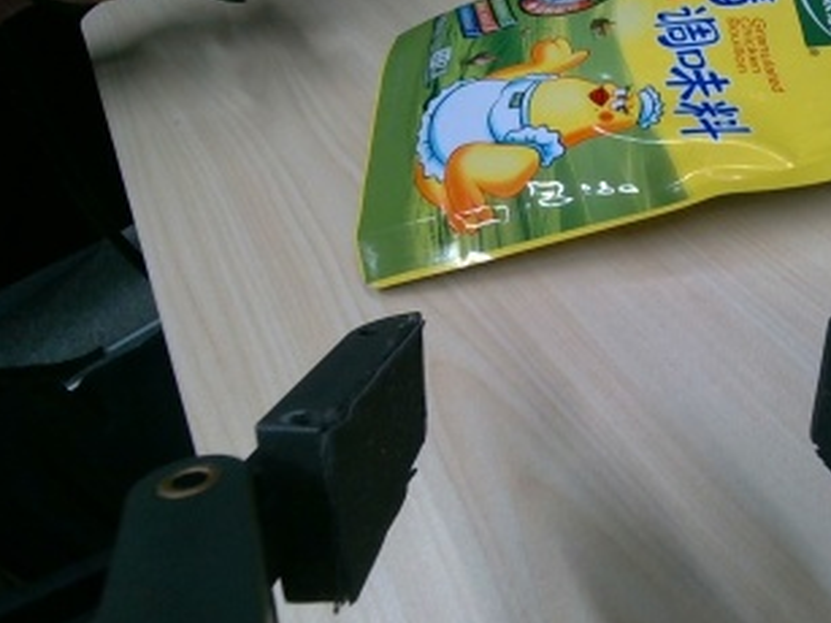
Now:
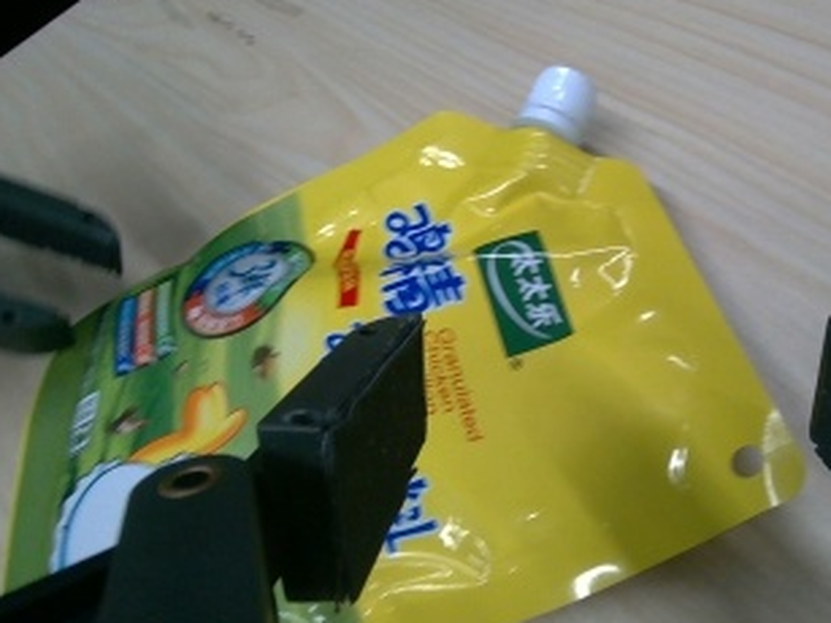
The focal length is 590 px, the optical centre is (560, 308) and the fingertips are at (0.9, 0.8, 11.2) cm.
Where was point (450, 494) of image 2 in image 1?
[759, 117]
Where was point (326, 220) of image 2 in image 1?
out of view
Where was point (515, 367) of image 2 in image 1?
[813, 54]
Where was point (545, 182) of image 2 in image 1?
out of view
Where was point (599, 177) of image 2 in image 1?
out of view
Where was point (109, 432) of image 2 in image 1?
[465, 64]
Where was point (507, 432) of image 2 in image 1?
[806, 90]
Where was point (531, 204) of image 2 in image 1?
out of view
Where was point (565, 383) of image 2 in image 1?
out of view
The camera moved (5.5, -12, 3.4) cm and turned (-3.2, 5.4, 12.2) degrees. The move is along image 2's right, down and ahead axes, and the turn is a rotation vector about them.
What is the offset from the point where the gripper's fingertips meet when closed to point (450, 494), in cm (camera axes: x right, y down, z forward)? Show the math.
In image 1: (759, 117)
Lens distortion: small
Without the rotation = (759, 117) rotated by (3.2, -5.4, -12.2) degrees = (655, 53)
Shift in y = 53 - 494 = -441 px
Pixels from centre = 53 - 308 = -255 px
Depth = (focal length × move down - pixels from centre × move ahead) / shift = (590 × (-12) - (-255) × 3.4) / (-441) = (-7080 - (-867)) / (-441) = -6213 / (-441) = 14.1 cm
Right of the camera = (x - centre x) × depth / focal length = (450 - 560) × 14.1 / 590 = -2.6 cm
Down from the camera = (y - centre y) × depth / focal length = (494 - 308) × 14.1 / 590 = 4.4 cm
Offset = (right, down, depth) - fingertips = (-2.6, 4.4, 14.1) - (0.9, 0.8, 11.2) = (-3.5, 3.6, 2.9) cm
Between the fingers? no
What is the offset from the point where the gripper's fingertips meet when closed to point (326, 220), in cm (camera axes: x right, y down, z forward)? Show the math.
In image 1: out of view, so can't triangulate
Depth by eye ≈ 18.8 cm
Right of the camera = (x - centre x) × depth / focal length = (326 - 560) × 18.8 / 590 = -7.5 cm
Down from the camera = (y - centre y) × depth / focal length = (220 - 308) × 18.8 / 590 = -2.8 cm
Offset = (right, down, depth) - fingertips = (-7.5, -2.8, 18.8) - (0.9, 0.8, 11.2) = (-8.4, -3.6, 7.6) cm
Between the fingers? no
